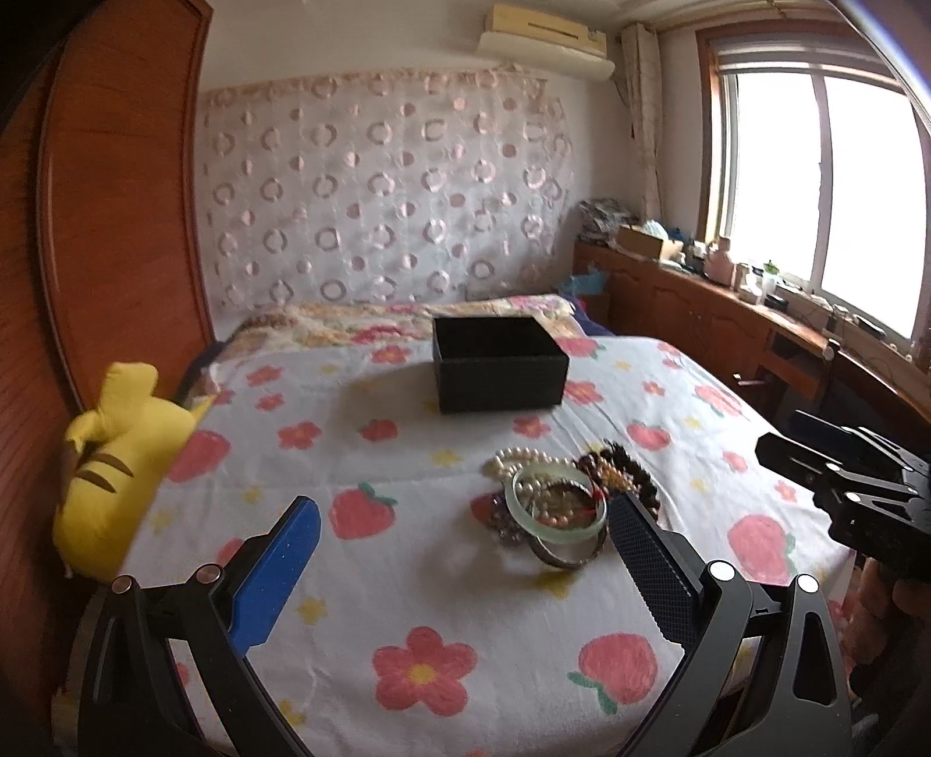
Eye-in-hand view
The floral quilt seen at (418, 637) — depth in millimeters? 165
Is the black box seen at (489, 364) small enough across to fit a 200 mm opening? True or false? True.
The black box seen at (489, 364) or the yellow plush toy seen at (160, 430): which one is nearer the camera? black box
